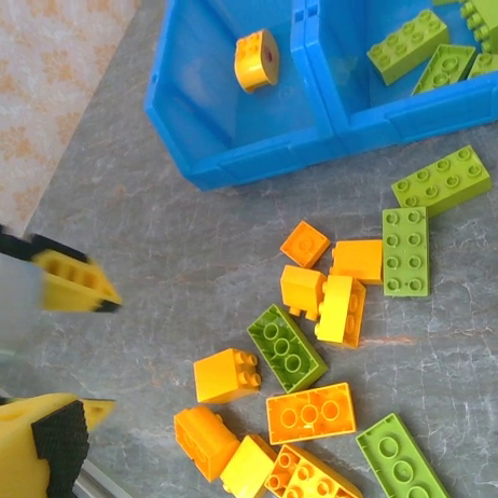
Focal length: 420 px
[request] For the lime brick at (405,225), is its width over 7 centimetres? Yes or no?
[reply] No
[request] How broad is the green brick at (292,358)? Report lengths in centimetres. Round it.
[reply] ~4 centimetres
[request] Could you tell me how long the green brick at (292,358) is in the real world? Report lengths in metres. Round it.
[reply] ~0.07 metres
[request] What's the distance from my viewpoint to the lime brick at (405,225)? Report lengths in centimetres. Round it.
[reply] ~30 centimetres
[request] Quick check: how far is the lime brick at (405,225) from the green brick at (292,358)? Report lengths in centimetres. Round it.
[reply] ~13 centimetres
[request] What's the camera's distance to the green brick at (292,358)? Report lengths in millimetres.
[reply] ~314 millimetres
